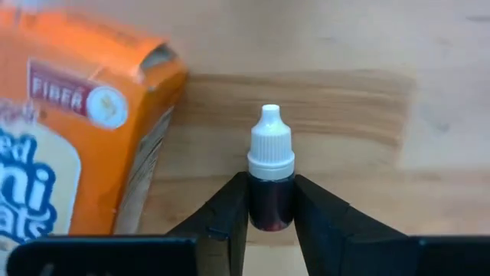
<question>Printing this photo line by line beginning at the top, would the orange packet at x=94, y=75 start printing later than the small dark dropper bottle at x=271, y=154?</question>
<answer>no</answer>
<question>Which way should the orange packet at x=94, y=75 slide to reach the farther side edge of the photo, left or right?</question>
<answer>right</answer>
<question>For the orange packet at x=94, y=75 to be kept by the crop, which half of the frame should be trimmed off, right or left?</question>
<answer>right</answer>
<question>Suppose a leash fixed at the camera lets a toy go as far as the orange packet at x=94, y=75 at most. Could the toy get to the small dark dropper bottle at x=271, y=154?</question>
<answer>no</answer>
